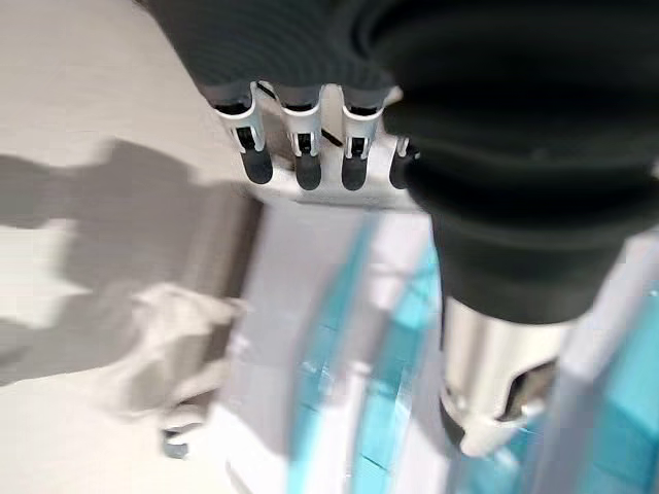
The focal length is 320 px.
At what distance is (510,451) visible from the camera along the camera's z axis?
0.868 ft

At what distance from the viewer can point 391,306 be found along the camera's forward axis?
376 mm

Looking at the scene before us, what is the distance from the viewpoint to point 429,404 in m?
0.315

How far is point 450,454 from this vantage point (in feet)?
0.964

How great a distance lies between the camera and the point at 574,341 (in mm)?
254
